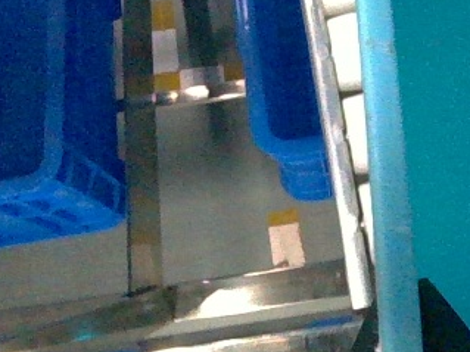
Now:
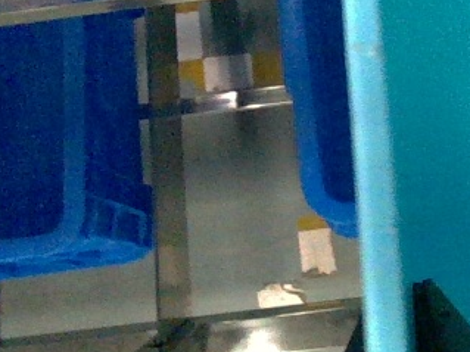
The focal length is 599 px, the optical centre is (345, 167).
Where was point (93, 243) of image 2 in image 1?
[70, 198]
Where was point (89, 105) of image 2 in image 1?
[68, 75]
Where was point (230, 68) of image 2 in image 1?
[203, 74]
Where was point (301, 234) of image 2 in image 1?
[271, 230]
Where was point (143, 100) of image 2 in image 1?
[119, 96]
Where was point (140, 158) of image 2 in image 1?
[116, 136]
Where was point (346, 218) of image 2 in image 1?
[294, 153]
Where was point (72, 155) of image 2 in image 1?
[53, 113]
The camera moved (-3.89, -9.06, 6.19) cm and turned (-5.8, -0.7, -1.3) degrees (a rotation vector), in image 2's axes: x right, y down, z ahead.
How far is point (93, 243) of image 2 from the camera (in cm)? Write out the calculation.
In image 1: (70, 198)
Lens distortion: small
With the camera's turn undone = (70, 198) rotated by (5.8, 0.7, 1.3) degrees = (79, 131)
Disparity in y = 131 - 243 = -112 px
Pixels from centre = 131 - 167 = -36 px
Depth = (focal length * move down - pixels from centre * move ahead) / disparity = (599 * (-9.06) - (-36) * 6.19) / (-112) = (-5426.94 - (-222.84)) / (-112) = -5204.1 / (-112) = 46.5 cm
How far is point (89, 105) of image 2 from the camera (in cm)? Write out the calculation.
In image 1: (68, 75)
Lens distortion: small
With the camera's turn undone = (68, 75) rotated by (5.8, 0.7, 1.3) degrees = (74, 6)
Disparity in y = 6 - 105 = -99 px
Pixels from centre = 6 - 167 = -161 px
Depth = (focal length * move down - pixels from centre * move ahead) / disparity = (599 * (-9.06) - (-161) * 6.19) / (-99) = (-5426.94 - (-996.59)) / (-99) = -4430.35 / (-99) = 44.8 cm
